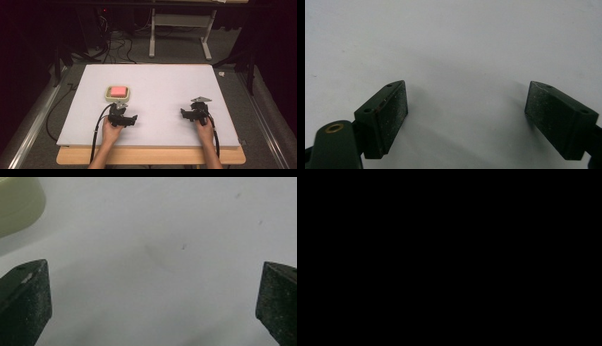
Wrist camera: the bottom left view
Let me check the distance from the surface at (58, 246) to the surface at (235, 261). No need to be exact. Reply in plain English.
~4 inches

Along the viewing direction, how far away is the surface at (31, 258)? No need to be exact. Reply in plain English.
Somewhere near 5 inches.

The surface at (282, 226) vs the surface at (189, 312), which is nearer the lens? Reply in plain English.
The surface at (189, 312) is in front.

